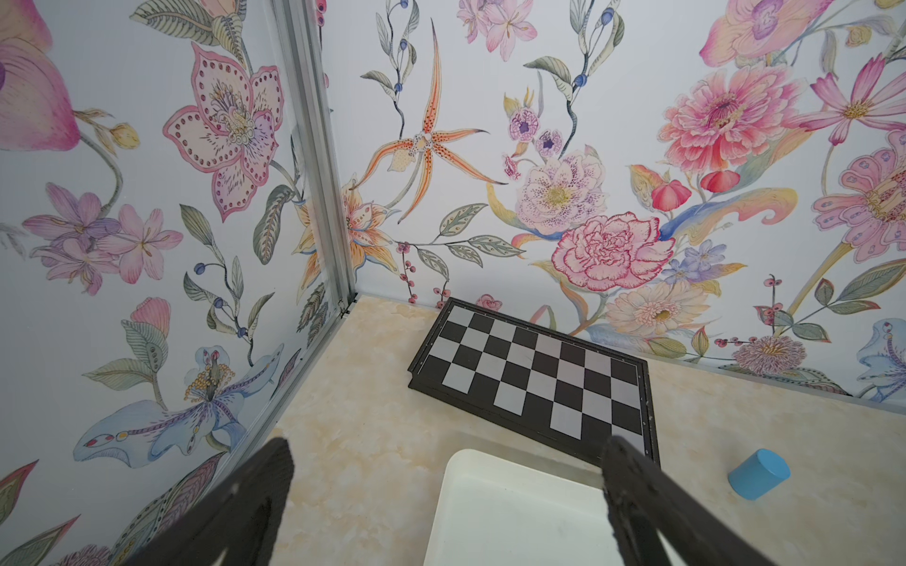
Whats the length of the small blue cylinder 0.061m
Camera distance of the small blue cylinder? 0.346m
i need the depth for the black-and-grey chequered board 0.421m
